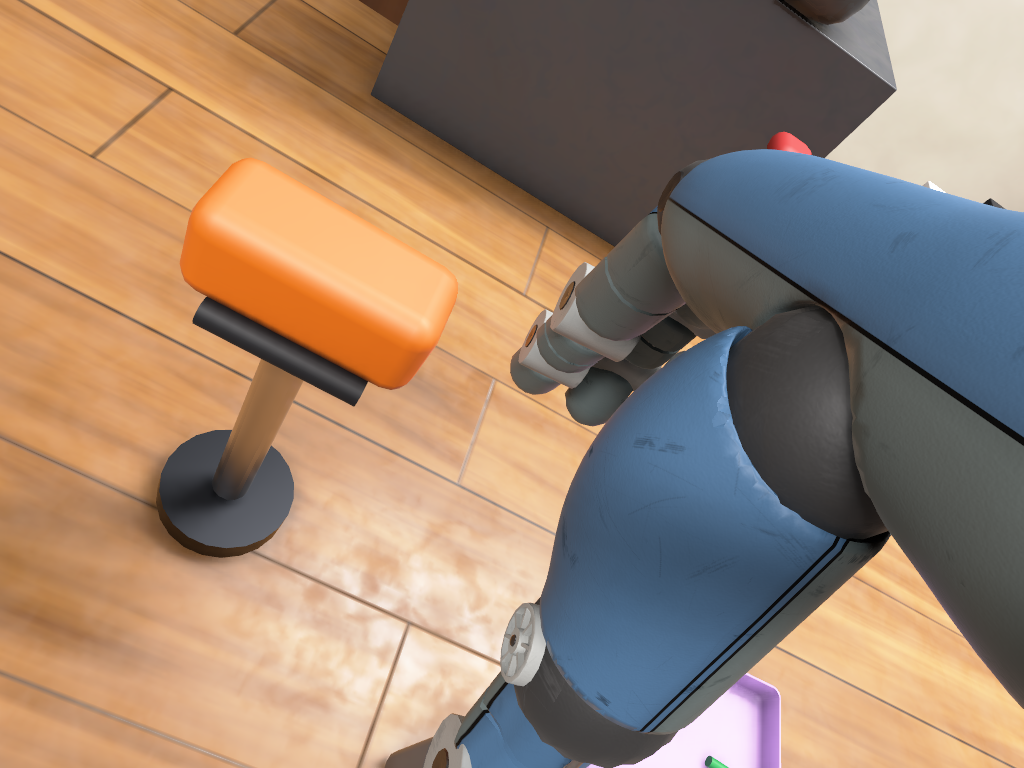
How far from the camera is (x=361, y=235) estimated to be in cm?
36.4

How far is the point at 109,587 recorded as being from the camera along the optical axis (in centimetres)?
51.9

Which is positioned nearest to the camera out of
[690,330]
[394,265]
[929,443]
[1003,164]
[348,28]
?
[929,443]

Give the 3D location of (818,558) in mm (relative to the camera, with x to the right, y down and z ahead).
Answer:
(47, 27, 113)

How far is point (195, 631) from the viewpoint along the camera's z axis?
530mm

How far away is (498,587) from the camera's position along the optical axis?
26.14 inches

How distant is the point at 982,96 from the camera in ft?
9.422

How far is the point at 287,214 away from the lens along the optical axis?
1.143ft

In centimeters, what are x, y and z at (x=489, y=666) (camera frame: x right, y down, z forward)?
(-1.9, 24.0, 62.2)

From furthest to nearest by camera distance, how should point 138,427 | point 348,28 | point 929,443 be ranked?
point 348,28
point 138,427
point 929,443

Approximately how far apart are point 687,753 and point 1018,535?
67.9 centimetres

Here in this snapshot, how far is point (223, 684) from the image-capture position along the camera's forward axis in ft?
1.711

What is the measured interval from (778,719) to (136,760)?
0.552 metres

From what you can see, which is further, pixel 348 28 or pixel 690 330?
pixel 348 28

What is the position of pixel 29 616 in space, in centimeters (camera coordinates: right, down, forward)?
(-32.1, 15.5, 48.8)

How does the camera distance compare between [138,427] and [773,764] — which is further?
[773,764]

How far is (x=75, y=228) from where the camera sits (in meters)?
0.648

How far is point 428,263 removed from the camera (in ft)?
1.235

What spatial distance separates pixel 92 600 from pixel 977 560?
56.5cm

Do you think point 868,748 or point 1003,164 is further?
point 1003,164

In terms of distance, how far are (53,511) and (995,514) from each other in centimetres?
59.4

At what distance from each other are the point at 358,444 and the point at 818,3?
2.020 feet

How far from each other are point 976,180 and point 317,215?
3537mm
